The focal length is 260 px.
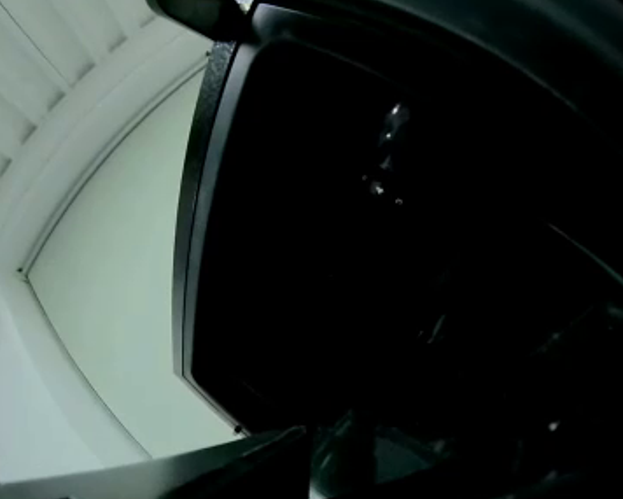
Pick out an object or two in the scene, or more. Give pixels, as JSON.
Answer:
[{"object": "shelf", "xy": [525, 491]}]

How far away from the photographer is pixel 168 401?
800mm

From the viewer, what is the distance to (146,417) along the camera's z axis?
0.812m

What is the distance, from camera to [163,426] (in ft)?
2.593

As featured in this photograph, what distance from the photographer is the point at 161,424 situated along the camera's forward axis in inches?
31.22
